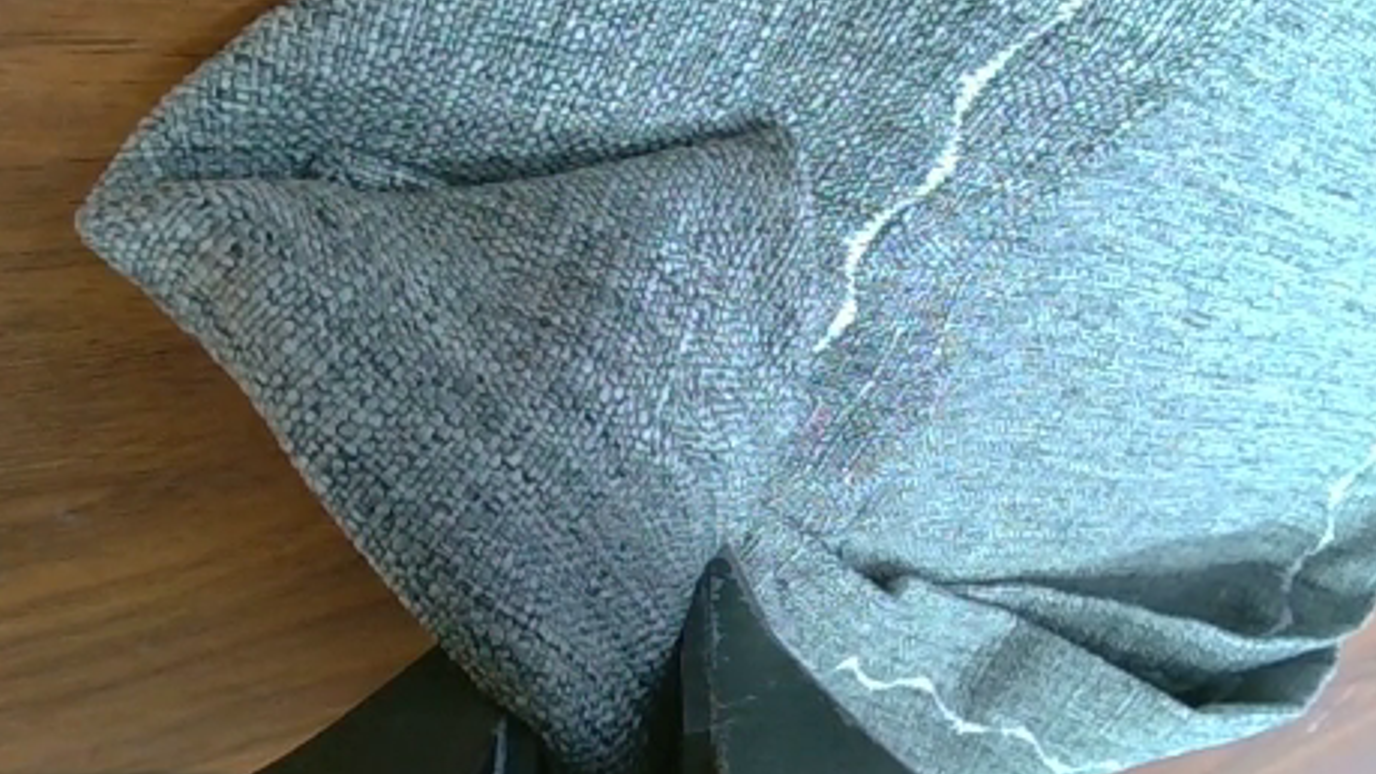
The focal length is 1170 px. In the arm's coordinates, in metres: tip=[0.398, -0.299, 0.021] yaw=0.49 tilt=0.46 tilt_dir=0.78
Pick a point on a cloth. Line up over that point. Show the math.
Cloth: at (975, 166)
Spot straight below the gripper: (612, 509)
Gap right in the picture ≈ 0.047 m
Gap up in the picture ≈ 0.042 m
Picture right, in the arm's axes = (cos(yaw), sin(yaw)) = (cos(0.49), sin(0.49)) = (0.882, 0.471)
Picture up, in the arm's axes = (-sin(yaw), cos(yaw)) = (-0.471, 0.882)
Move = gap right · picture right + gap up · picture up = 0.047 · (0.882, 0.471) + 0.042 · (-0.471, 0.882) = (0.022, 0.059) m
Goal = tip + move = (0.398, -0.299) + (0.022, 0.059) = (0.420, -0.240) m
Distance to move = √(0.022² + 0.059²) = 0.063 m
Lined up already (within 0.02 m)? 0.063 ≥ 0.02, so no
